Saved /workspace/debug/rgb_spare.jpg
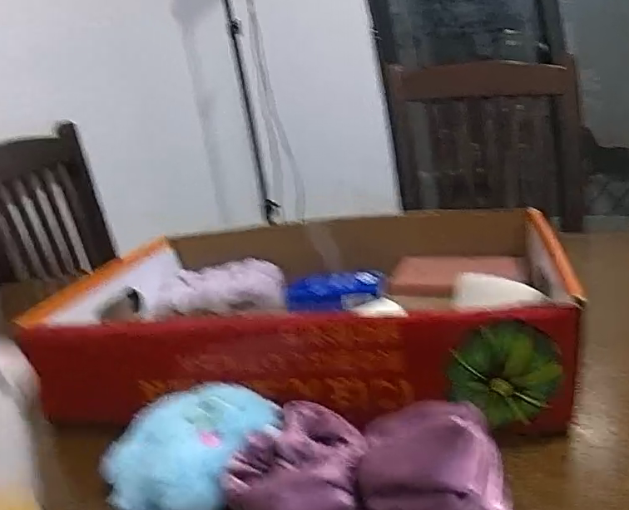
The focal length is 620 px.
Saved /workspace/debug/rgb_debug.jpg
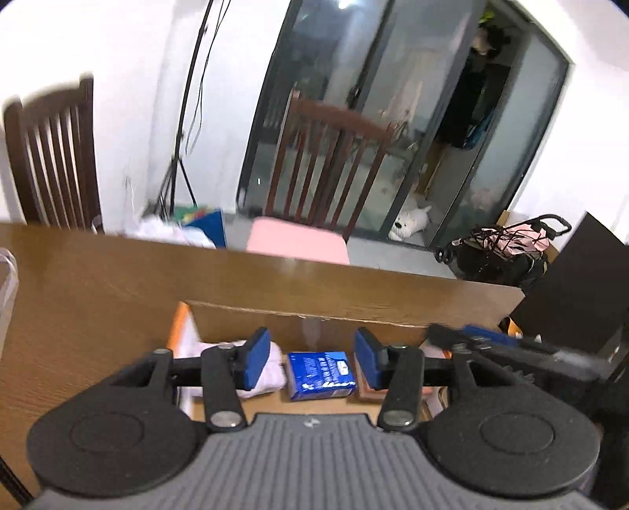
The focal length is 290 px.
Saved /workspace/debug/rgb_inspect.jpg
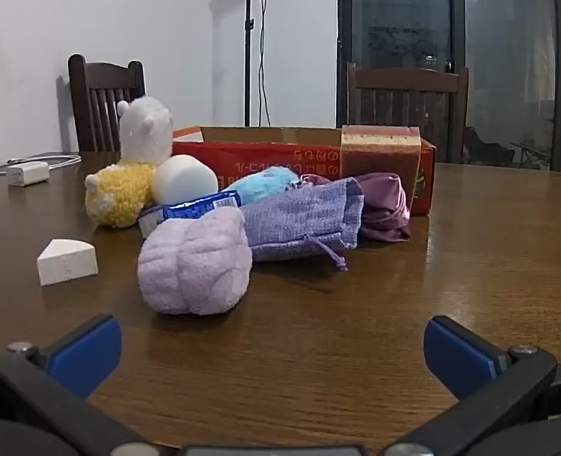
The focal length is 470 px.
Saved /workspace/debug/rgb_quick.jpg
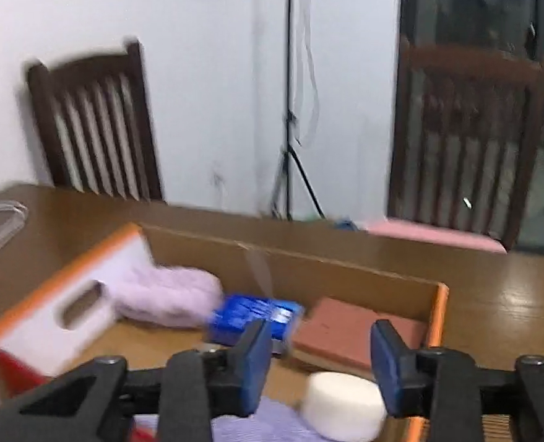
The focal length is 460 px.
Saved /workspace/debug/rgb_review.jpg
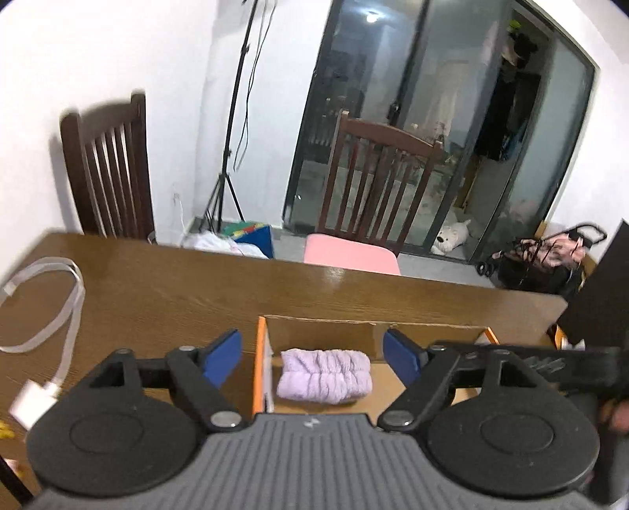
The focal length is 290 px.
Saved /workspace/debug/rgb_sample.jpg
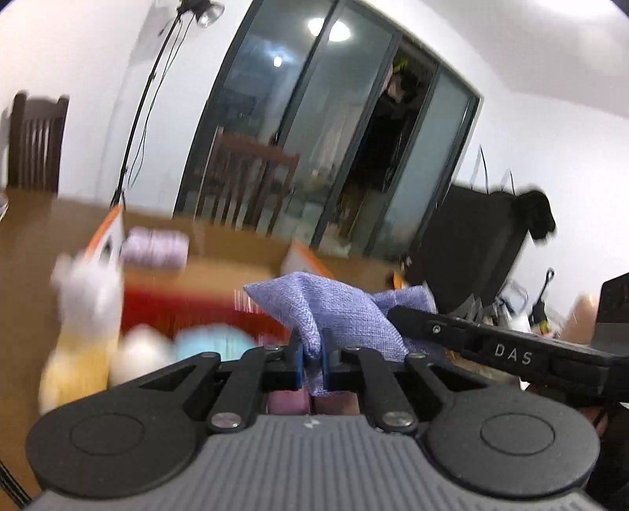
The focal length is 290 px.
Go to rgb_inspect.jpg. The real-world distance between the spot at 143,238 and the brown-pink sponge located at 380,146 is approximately 22.1 cm.
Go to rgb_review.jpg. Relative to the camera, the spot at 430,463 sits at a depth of 4.5 cm.
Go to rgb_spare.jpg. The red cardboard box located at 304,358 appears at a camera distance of 30.6 cm.
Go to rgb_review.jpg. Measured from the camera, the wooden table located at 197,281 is 42.9 cm away.
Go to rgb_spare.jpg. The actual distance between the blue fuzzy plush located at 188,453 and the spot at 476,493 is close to 12.4 cm.
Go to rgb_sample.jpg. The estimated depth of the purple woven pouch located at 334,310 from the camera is 15.3 cm.
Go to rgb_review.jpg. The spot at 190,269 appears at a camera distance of 44.9 cm.
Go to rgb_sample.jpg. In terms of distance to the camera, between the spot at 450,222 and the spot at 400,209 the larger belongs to the spot at 400,209.
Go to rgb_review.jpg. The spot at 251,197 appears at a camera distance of 181.1 cm.
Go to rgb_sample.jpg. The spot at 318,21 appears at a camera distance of 164.7 cm.
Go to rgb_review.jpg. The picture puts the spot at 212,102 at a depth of 141.6 cm.
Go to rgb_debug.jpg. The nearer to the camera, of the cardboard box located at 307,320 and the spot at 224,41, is the cardboard box located at 307,320.
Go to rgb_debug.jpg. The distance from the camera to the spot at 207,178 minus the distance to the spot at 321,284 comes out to 118.0 cm.
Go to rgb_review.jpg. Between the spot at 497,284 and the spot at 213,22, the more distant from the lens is the spot at 497,284.
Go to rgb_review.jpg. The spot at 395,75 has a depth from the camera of 153.2 cm.
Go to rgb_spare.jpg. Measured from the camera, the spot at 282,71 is 196.9 cm away.
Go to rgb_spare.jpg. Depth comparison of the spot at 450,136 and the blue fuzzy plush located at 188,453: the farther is the spot at 450,136.
